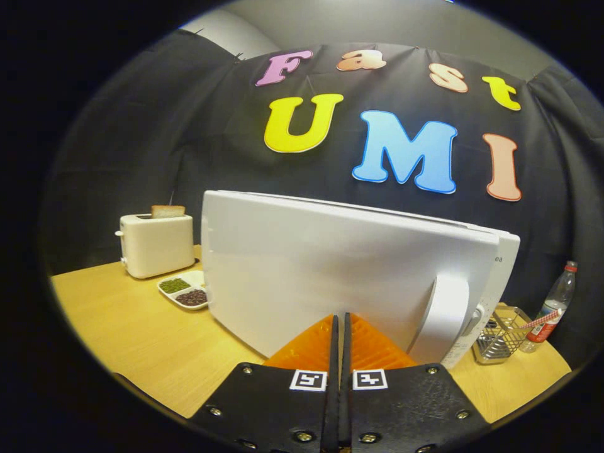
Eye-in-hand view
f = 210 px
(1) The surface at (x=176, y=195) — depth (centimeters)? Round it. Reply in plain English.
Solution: It's about 85 centimetres away.
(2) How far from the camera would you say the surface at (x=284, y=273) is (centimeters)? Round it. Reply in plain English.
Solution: 17 centimetres from the camera.
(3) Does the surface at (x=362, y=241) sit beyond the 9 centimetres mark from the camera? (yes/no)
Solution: Yes.
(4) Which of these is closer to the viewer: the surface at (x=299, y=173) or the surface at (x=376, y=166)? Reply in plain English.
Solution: I'd say the surface at (x=376, y=166).
